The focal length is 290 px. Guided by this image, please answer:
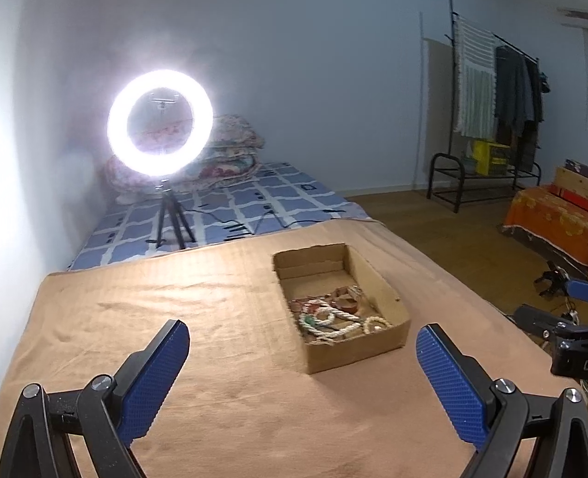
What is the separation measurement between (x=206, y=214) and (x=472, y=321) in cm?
88.1

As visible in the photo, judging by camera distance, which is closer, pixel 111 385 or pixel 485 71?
pixel 111 385

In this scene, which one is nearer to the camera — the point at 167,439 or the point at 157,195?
the point at 167,439

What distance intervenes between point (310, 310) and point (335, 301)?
5.7 cm

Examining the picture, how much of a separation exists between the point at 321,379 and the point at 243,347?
135 millimetres

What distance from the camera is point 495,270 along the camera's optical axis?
3.761 ft

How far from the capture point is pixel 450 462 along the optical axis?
224 millimetres

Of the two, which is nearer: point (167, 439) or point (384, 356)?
point (167, 439)

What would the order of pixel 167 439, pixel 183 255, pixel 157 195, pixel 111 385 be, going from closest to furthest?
pixel 111 385 → pixel 167 439 → pixel 183 255 → pixel 157 195

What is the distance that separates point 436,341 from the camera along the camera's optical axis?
94mm

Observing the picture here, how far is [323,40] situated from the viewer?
156.4 cm

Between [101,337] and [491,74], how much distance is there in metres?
2.691

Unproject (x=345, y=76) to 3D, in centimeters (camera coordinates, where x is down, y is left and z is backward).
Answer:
(-112.4, -34.8, -172.0)

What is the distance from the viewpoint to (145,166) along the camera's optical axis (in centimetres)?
62.1

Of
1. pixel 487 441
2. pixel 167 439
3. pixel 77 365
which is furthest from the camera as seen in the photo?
pixel 77 365

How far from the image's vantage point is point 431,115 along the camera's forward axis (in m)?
2.057

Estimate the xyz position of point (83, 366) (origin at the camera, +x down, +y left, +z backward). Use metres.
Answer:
(0.216, 0.363, -0.354)

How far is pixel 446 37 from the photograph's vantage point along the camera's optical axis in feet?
5.821

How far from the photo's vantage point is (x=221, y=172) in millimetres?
1271

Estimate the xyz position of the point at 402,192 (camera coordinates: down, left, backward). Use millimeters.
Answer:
(-383, -887, -2210)

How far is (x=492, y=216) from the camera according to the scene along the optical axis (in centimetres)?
174.4

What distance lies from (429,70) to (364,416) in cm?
248.0

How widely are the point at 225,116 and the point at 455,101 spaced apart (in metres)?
1.604
